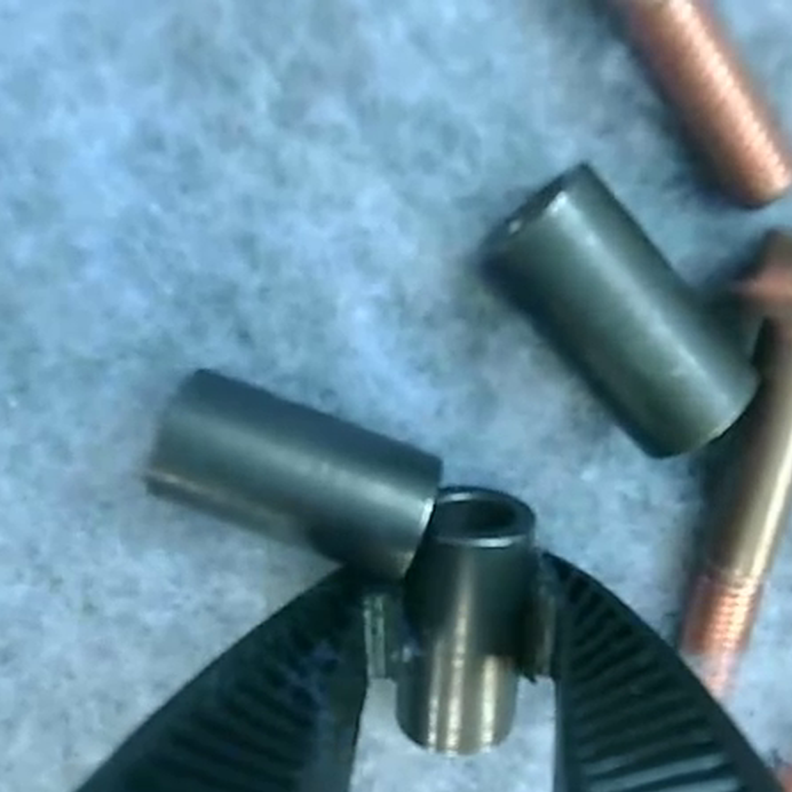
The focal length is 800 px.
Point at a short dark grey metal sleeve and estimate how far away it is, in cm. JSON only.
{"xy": [572, 256], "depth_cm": 8.7}
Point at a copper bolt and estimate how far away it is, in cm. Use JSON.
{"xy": [679, 36], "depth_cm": 8.1}
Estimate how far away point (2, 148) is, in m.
0.085
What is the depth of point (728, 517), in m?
0.104
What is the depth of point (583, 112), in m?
0.086
